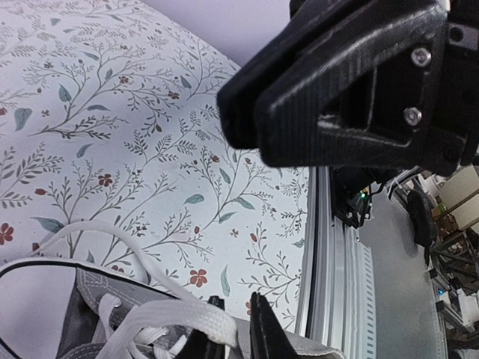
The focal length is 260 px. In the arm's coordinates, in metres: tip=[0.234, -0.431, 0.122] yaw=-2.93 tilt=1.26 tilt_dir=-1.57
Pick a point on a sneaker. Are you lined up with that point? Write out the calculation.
Sneaker: at (67, 308)
Going straight down, the gripper lands at: (154, 329)
Offset right in the image ≈ -0.065 m
Offset up in the image ≈ -0.007 m (measured parallel to the ground, though from here the point appears above the landing spot)
Image right, in the arm's axes = (cos(yaw), sin(yaw)) = (cos(-2.93), sin(-2.93)) = (-0.978, -0.210)
Image up, in the arm's axes = (-sin(yaw), cos(yaw)) = (0.210, -0.978)
Move = offset right × image right + offset up × image up = -0.065 × (-0.978, -0.210) + (-0.007) × (0.210, -0.978) = (0.062, 0.020) m
Target = tip + move = (0.234, -0.431) + (0.062, 0.020) = (0.296, -0.411) m
Distance to move = √(0.062² + 0.020²) = 0.065 m
Lined up (within 0.02 m)? 0.065 ≥ 0.02, so no
